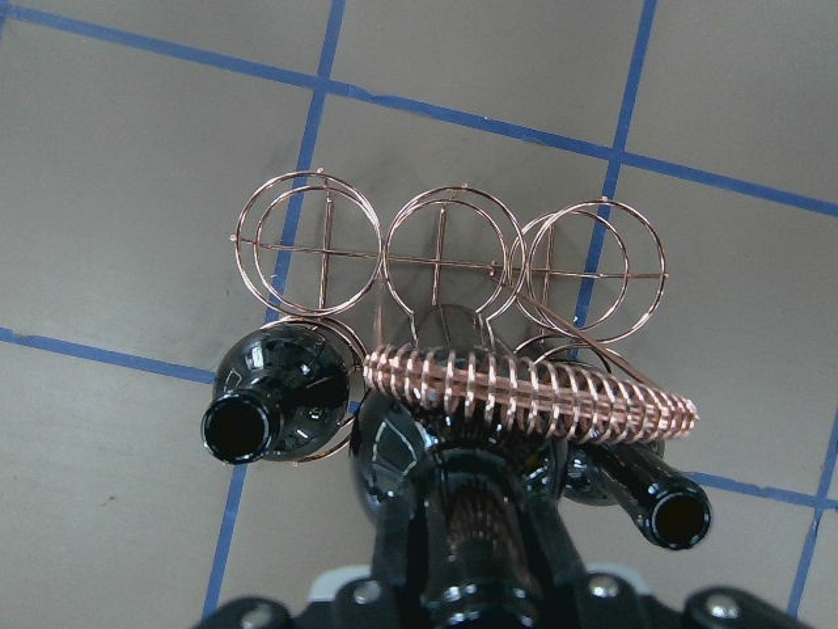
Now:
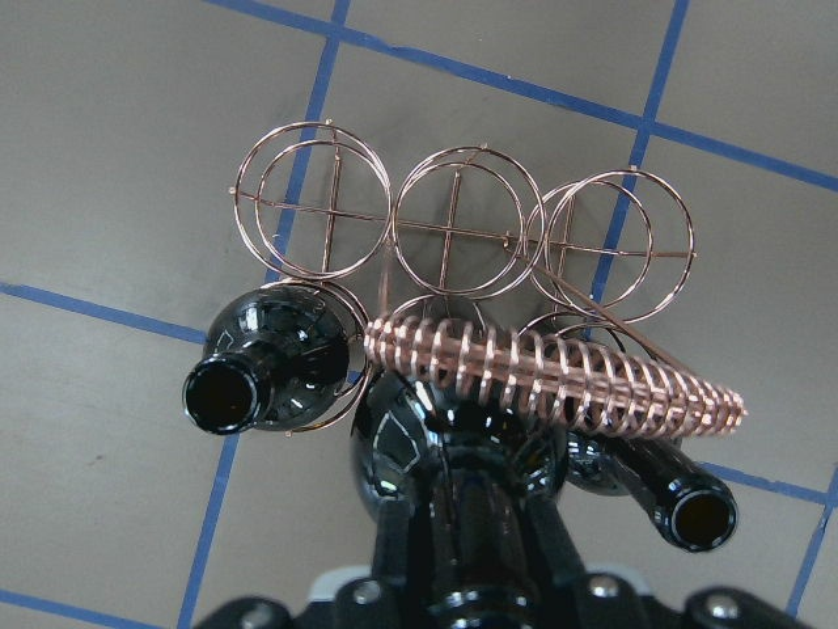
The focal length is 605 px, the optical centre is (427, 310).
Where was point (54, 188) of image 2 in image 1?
[62, 242]
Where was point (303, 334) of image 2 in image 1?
[305, 368]
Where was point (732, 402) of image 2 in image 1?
[685, 409]
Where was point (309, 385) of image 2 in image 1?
[314, 416]
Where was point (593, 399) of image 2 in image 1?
[561, 411]
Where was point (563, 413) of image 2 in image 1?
[538, 424]
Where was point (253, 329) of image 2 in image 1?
[259, 366]
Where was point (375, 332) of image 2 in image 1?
[372, 363]
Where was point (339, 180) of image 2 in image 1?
[332, 221]
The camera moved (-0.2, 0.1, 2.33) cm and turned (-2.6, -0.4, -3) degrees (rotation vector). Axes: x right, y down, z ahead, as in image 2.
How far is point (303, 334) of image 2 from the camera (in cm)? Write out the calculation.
In image 1: (305, 368)
Lens distortion: small
Without the rotation = (305, 368) rotated by (2.6, 0.4, 3) degrees = (308, 334)
Shift in x = 308 - 303 = 5 px, too small to triangulate
Estimated depth ~ 27.3 cm
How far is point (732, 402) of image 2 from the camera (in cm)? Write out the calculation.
In image 1: (685, 409)
Lens distortion: small
Without the rotation = (685, 409) rotated by (2.6, 0.4, 3) degrees = (683, 395)
Shift in x = 683 - 732 = -49 px
Pixels from centre = 683 - 427 = 256 px
Depth = (focal length * move right - pixels from centre * move ahead) / shift = (605 * (-0.2) - 256 * 2.33) / (-49) = (-121 - 596.48) / (-49) = -717.48 / (-49) = 14.6 cm
